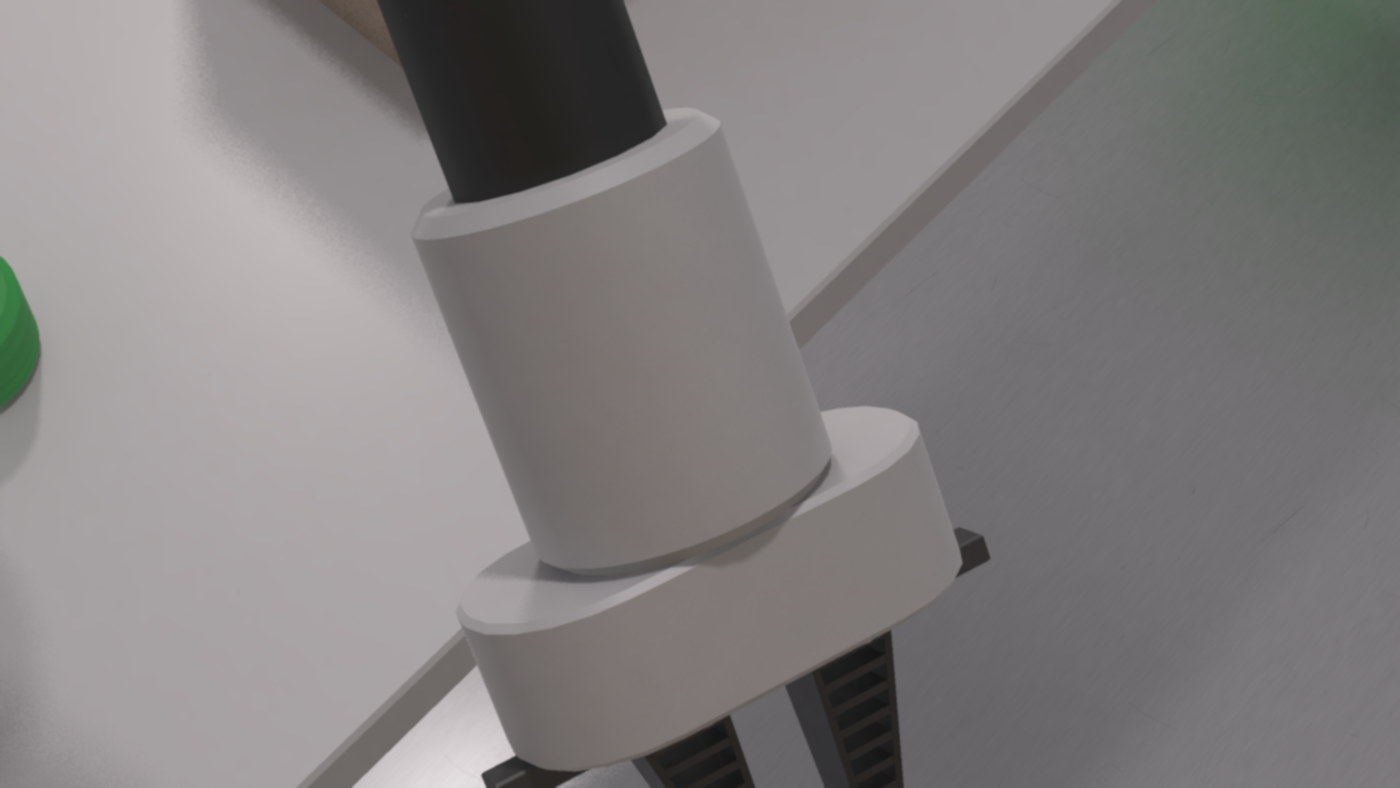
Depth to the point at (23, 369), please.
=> 0.801 m.
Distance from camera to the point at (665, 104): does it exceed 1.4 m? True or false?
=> False.
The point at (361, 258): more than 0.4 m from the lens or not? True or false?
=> True.
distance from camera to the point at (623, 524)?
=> 0.371 m.
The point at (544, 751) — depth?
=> 0.382 m.
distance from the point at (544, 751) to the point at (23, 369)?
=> 0.480 m.
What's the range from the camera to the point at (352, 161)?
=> 0.869 m.
